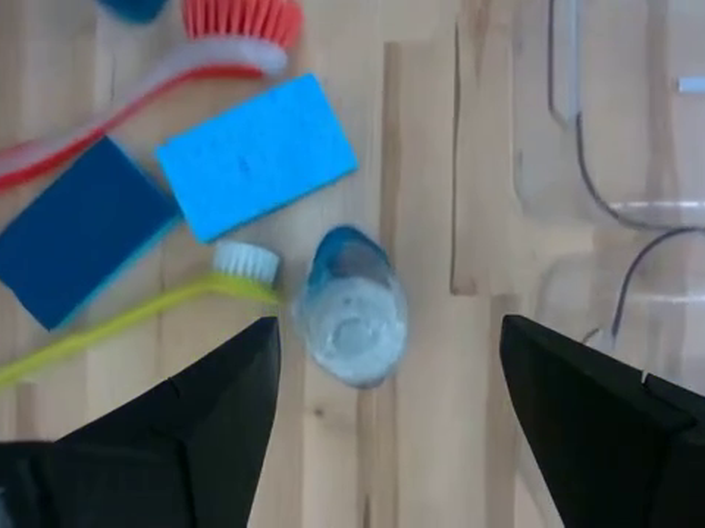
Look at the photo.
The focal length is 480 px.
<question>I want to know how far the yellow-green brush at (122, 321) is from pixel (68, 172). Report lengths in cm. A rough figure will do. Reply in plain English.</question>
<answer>From the yellow-green brush at (122, 321) to pixel (68, 172) it is 9 centimetres.</answer>
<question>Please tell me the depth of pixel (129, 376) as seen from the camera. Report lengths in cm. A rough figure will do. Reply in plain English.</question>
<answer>Measured from the camera, pixel (129, 376) is 29 centimetres away.</answer>
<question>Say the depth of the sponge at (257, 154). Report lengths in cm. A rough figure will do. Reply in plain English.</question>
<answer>The photo places the sponge at (257, 154) at a depth of 28 centimetres.</answer>
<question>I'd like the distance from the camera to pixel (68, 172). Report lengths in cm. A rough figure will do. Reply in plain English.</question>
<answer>In this image, the depth of pixel (68, 172) is roughly 28 centimetres.</answer>
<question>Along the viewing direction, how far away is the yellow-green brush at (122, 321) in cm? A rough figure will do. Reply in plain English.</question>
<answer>The z-distance from the camera to the yellow-green brush at (122, 321) is 28 centimetres.</answer>
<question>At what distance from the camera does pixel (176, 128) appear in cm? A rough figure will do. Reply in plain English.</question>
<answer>Pixel (176, 128) sits 29 centimetres from the camera.</answer>
